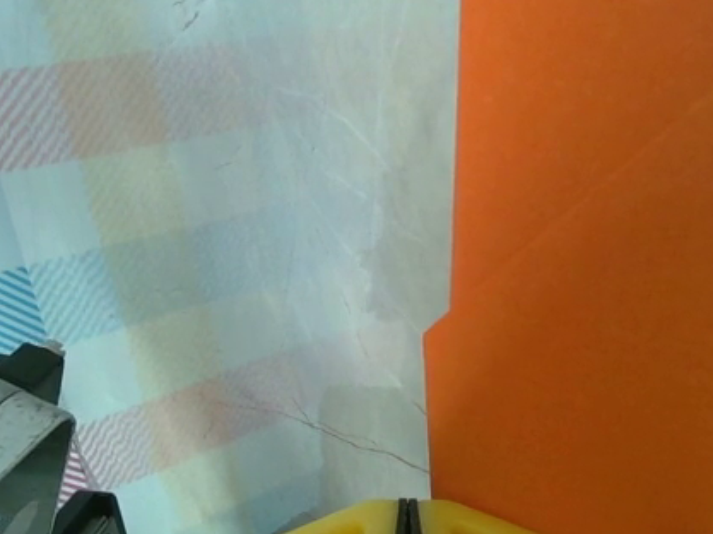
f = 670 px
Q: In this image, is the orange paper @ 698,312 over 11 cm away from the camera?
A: no
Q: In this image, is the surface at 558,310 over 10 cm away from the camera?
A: no
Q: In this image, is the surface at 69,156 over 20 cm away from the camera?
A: yes
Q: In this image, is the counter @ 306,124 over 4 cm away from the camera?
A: yes
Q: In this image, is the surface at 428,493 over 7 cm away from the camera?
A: yes
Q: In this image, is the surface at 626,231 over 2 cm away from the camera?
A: yes
